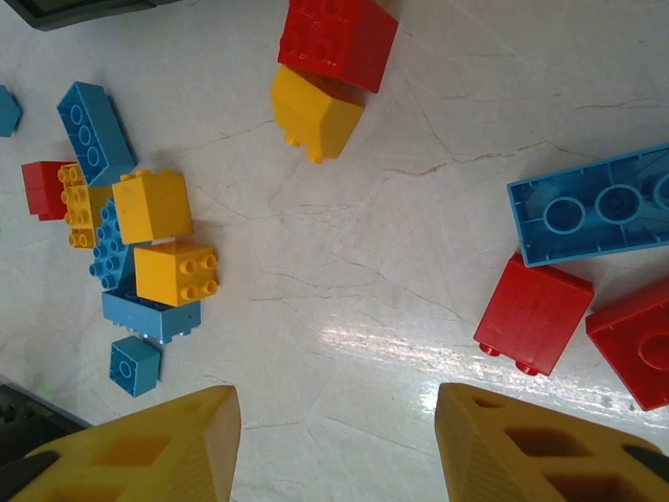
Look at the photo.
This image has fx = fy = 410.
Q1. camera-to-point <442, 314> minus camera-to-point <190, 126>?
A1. about -6.4 centimetres

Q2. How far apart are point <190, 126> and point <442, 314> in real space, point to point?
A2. about 18.9 centimetres

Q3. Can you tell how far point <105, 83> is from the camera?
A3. about 29.4 centimetres

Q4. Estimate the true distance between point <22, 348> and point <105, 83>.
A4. about 31.4 centimetres

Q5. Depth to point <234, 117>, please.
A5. about 23.8 centimetres

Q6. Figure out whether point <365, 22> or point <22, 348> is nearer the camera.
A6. point <365, 22>

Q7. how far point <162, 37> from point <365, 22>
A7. about 16.1 centimetres

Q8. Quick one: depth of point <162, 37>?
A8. about 25.7 centimetres

